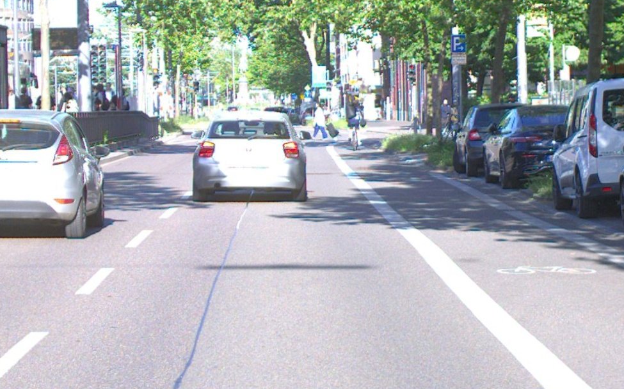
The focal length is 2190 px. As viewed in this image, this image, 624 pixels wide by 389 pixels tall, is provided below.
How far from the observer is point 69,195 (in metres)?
23.5

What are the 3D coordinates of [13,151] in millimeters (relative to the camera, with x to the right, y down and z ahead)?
(-3187, -455, 23359)

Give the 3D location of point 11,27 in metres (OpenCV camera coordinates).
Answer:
(-5.46, -3.01, 39.67)

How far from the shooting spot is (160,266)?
1970 cm

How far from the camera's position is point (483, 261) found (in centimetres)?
2017

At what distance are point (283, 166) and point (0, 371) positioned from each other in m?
21.0

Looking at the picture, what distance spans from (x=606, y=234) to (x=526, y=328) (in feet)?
30.4

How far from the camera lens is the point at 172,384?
38.3 ft

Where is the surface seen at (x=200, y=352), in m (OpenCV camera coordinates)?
(-0.66, 0.94, 13.10)

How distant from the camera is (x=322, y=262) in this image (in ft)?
65.8

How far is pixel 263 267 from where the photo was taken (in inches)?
774

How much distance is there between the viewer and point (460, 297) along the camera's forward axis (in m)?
16.8

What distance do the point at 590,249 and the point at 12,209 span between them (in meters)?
6.15

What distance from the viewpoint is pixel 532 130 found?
3791 cm

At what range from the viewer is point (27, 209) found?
76.5 feet
